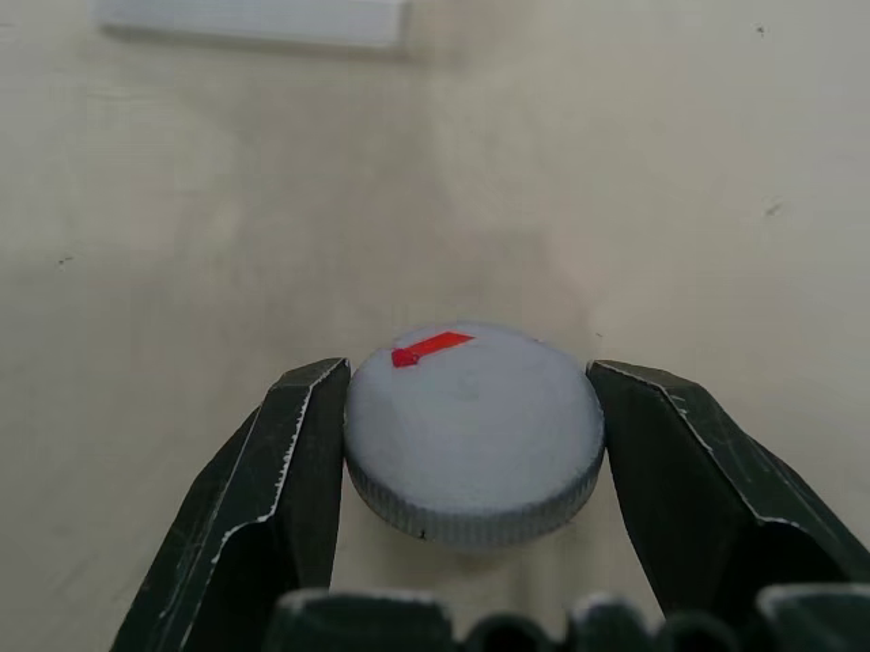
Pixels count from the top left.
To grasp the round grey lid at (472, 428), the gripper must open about 4.4 centimeters.
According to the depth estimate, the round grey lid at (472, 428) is 8.6 centimeters from the camera.
